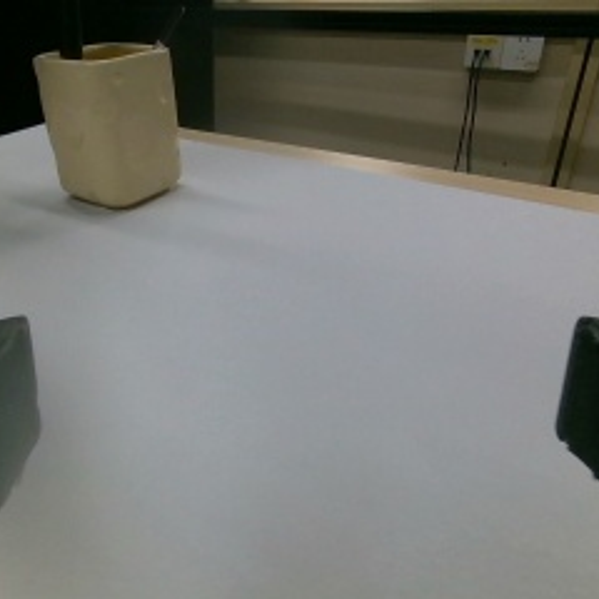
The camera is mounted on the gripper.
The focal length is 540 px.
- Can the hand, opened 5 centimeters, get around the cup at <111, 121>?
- no
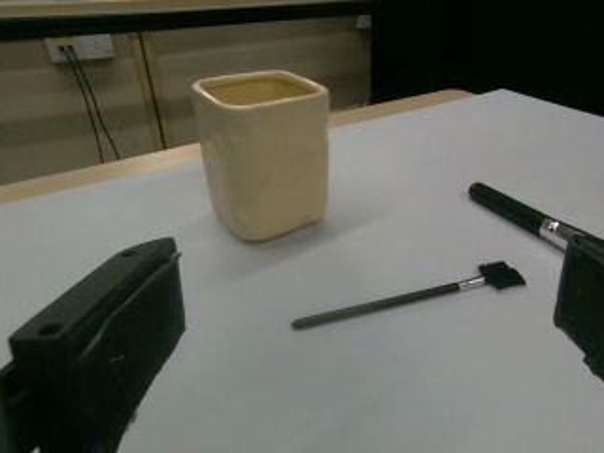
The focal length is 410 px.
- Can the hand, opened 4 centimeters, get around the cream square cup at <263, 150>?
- no
